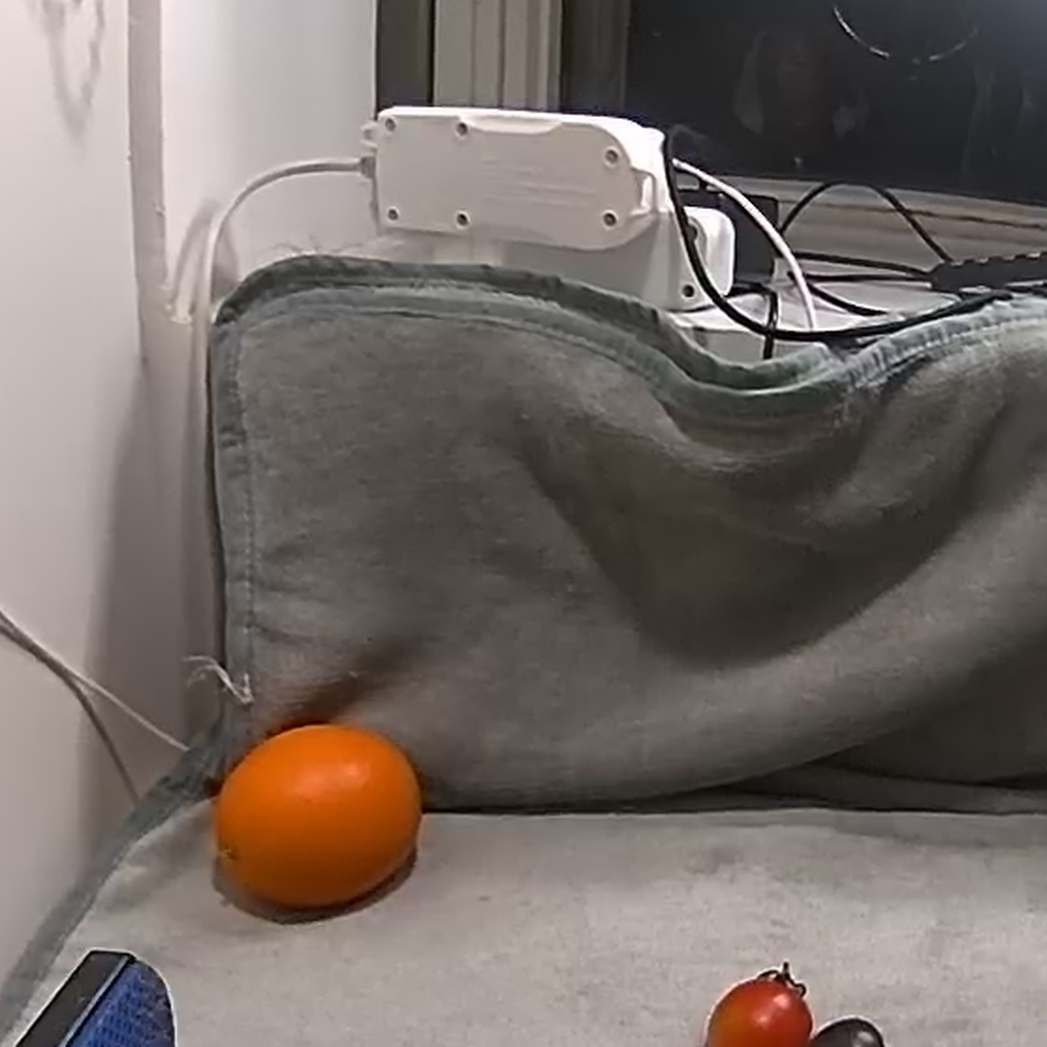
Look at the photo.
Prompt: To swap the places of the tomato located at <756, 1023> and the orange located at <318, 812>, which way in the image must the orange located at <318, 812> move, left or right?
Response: right

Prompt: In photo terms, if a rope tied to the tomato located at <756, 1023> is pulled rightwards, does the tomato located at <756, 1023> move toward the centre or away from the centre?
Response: away from the centre

